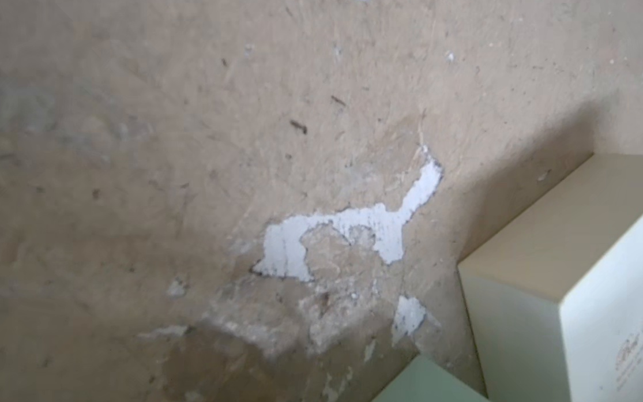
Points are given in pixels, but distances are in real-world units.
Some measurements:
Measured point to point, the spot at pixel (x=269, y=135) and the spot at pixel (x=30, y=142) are 4.5 cm apart.
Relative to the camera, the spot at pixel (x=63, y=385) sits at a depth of 7.9 cm.
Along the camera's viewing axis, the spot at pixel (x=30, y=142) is 7.3 cm out.
